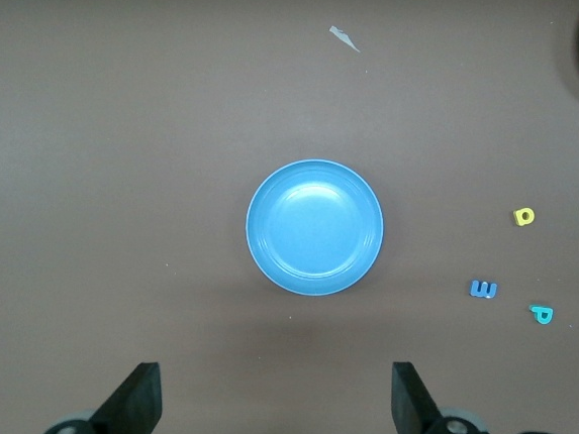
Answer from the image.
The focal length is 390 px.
Question: Using depth, how far is point <134, 431> from point <502, 161> in mm?
Answer: 586 millimeters.

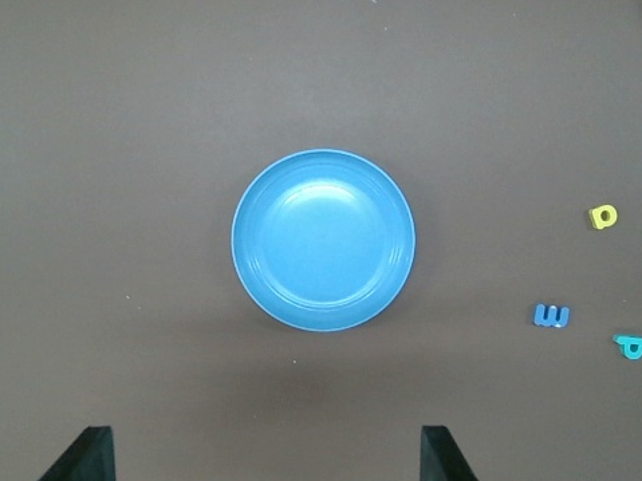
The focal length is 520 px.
Question: Using depth, how far is point <168, 379> from point <512, 316> in mm?
Answer: 402 millimeters.

